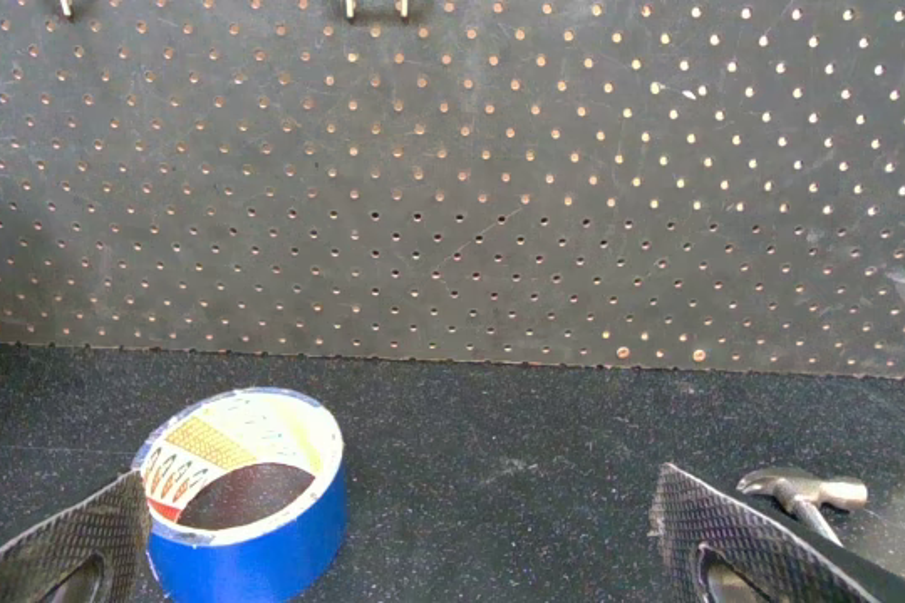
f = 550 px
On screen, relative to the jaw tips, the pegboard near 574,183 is higher.
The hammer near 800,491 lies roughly 26.2 cm from the fingertips.
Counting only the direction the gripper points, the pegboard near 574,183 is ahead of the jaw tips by 24.2 cm.
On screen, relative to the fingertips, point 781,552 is lower.
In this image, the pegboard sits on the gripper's right.
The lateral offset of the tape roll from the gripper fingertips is 8.9 cm to the left.
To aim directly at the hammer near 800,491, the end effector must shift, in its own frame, down.
